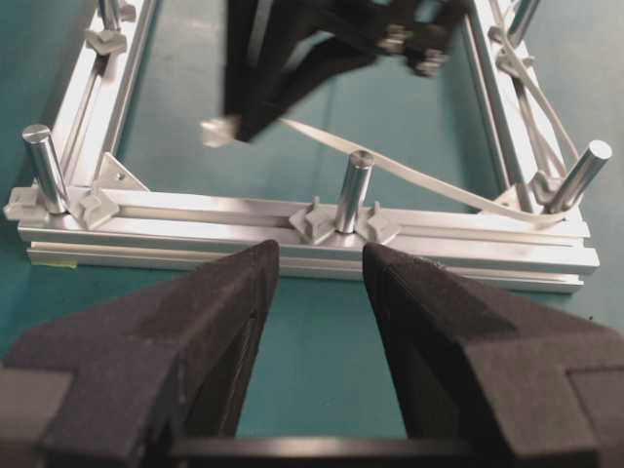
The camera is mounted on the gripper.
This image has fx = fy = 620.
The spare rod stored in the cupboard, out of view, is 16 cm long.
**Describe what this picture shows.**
A gripper's two dark fingers point toward a silver metal frame with upright cylindrical pins on a green surface, with a pale strap lying across it and a blurry black object above.

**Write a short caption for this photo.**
A metal frame with upright pins sits on a green surface, seen past a gripper's dark fingers.

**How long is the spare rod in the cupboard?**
The spare rod is 16 cm long.

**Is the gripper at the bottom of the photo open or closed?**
The gripper is open, with a gap between its two fingers.

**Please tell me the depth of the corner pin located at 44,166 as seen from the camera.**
28.6 centimeters

